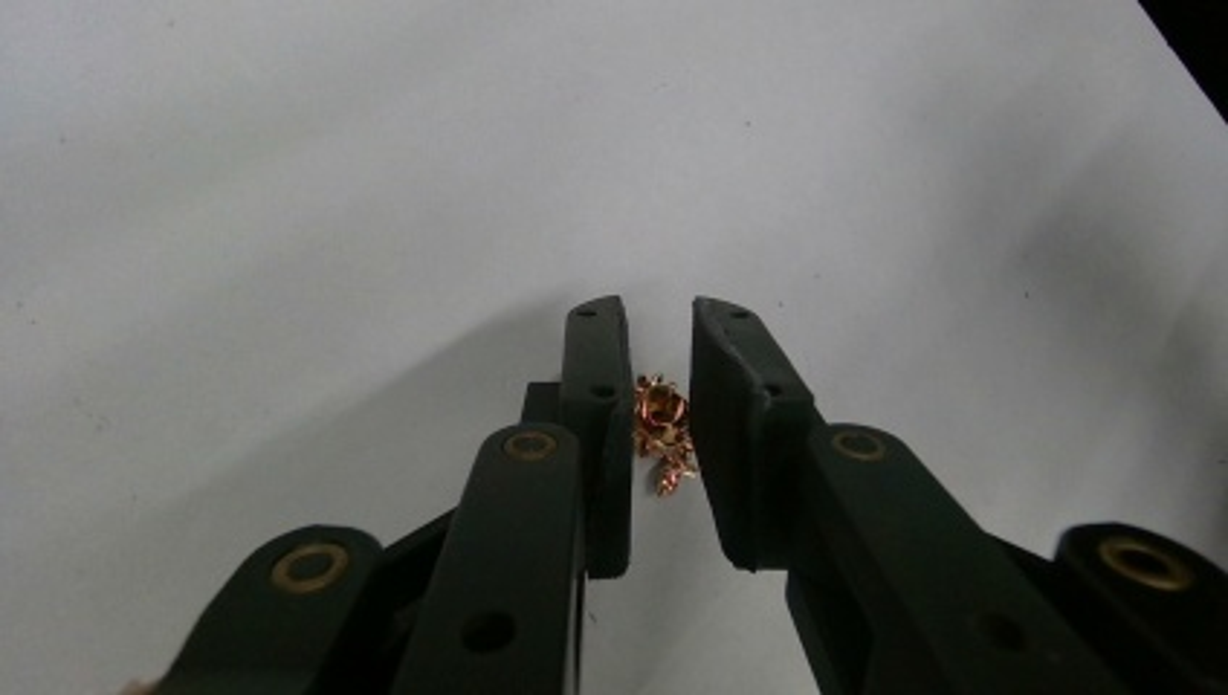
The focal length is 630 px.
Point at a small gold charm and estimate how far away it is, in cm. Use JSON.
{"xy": [661, 409], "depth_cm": 10.7}
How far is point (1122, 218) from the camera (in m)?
0.19
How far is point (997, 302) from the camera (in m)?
0.16
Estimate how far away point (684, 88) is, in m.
0.13
